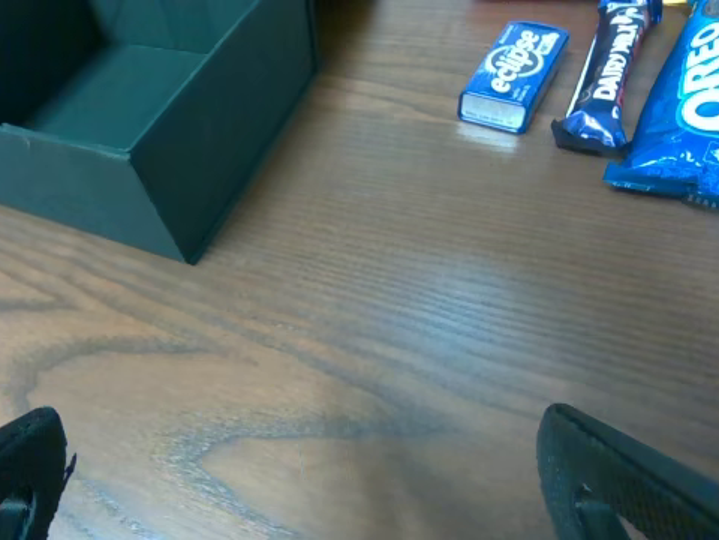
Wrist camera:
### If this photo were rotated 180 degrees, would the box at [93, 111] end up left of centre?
no

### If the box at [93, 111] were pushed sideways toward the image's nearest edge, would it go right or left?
left

